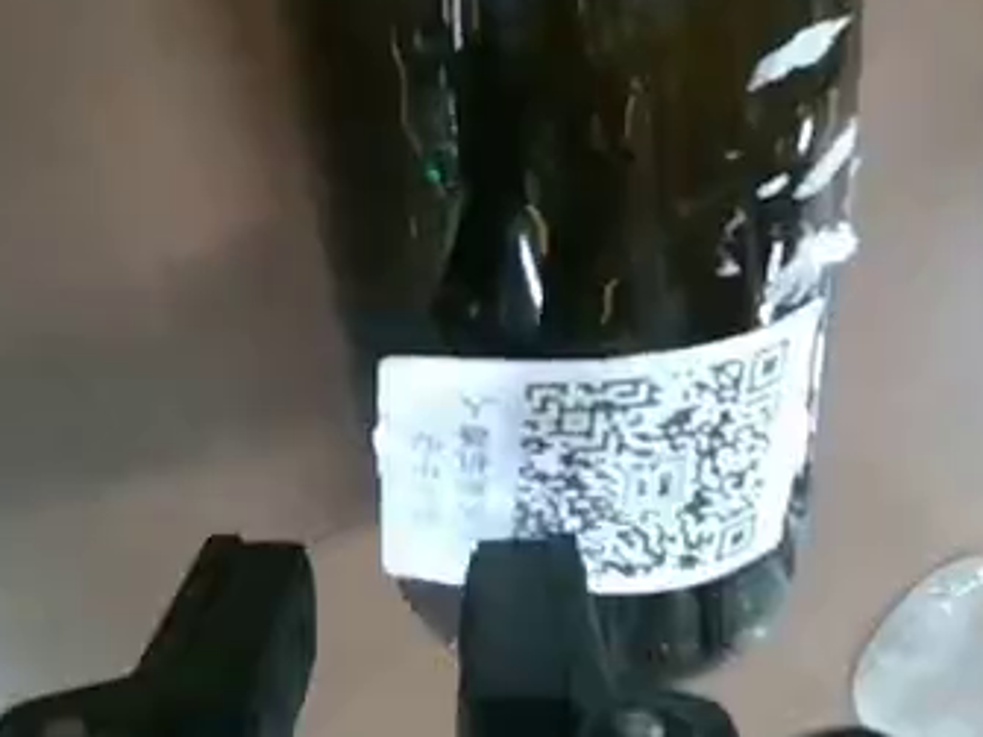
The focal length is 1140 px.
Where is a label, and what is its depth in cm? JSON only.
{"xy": [629, 450], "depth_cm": 16.5}
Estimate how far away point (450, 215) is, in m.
0.151
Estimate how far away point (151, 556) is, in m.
0.231
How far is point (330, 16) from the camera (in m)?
0.148
